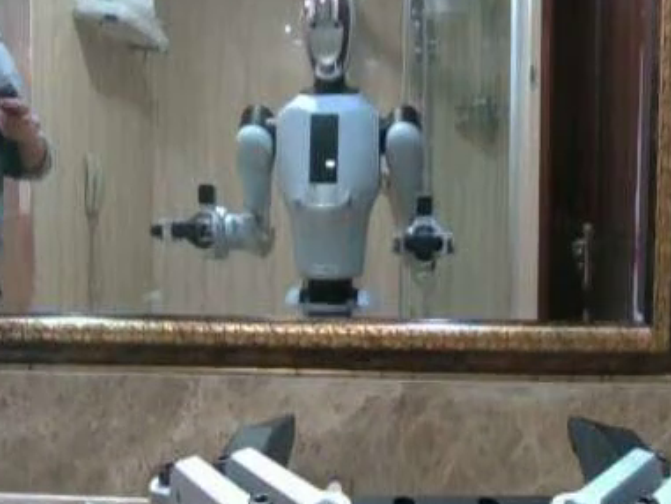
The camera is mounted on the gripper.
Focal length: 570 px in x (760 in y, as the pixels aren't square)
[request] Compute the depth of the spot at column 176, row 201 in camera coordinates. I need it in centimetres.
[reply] 253.9 cm
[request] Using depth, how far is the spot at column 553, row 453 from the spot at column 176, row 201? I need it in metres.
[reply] 2.111 m
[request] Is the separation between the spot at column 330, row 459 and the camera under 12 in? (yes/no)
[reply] no
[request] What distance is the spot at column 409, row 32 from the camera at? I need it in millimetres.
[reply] 2199 mm
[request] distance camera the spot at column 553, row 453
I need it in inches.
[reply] 26.7 in
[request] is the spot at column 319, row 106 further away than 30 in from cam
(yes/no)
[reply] yes
